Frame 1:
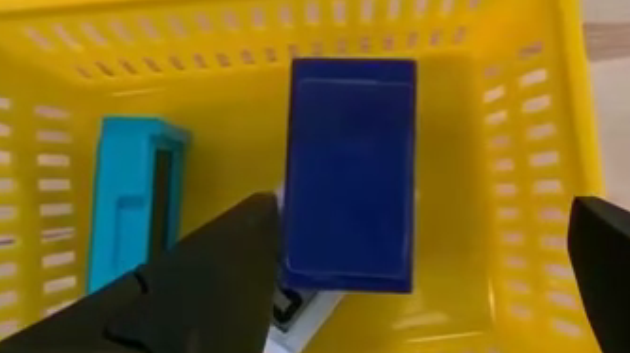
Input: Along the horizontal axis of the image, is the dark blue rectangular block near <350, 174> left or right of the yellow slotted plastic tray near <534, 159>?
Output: Left.
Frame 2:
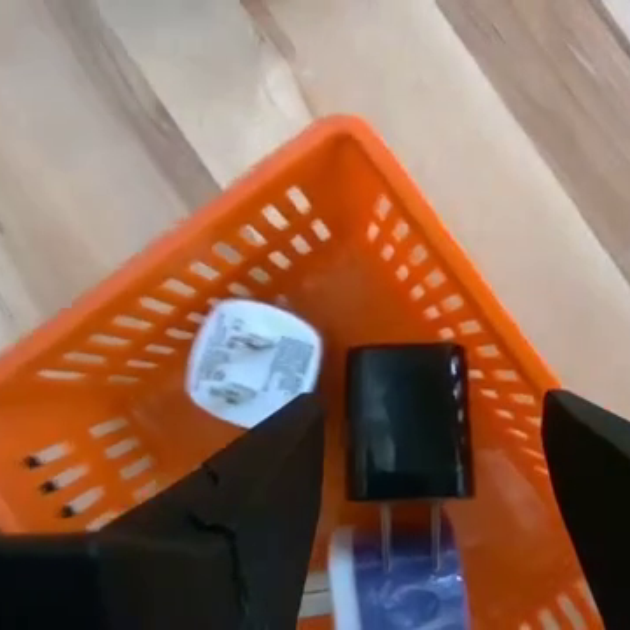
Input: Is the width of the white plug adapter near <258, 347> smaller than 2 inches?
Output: Yes.
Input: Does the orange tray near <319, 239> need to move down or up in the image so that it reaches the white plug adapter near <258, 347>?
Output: Down.
